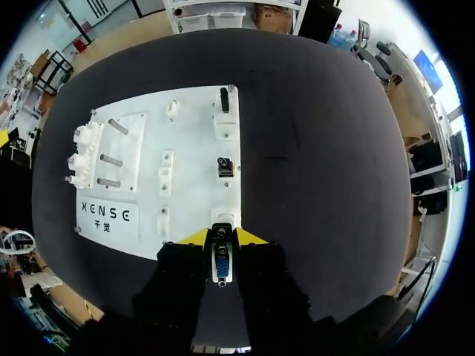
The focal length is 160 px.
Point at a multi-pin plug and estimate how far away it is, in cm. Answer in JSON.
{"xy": [220, 264], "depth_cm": 10.6}
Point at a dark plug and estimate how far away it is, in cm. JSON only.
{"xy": [225, 167], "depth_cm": 17.2}
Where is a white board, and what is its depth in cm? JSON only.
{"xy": [140, 159], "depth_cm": 19.6}
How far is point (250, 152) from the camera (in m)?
0.202
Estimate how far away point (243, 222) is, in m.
0.187
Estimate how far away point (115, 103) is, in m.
0.218
